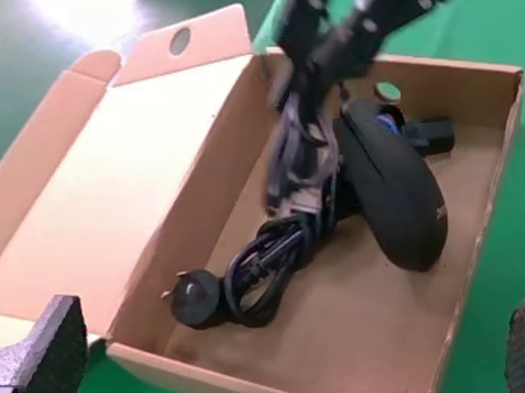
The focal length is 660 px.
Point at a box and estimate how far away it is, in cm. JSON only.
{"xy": [264, 392], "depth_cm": 34.0}
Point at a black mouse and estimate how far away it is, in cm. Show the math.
Pixel: (393, 185)
Edges: (350, 105), (434, 263)
Apparent size = √((434 - 350)² + (263 - 105)²) = 179 px
Real size ≈ 10.0 cm
Distance = focal length × real size / apparent size = 660 × 10.0 / 179 = 36.9 cm
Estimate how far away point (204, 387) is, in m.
0.364
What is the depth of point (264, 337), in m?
0.403
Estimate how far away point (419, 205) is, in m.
0.347
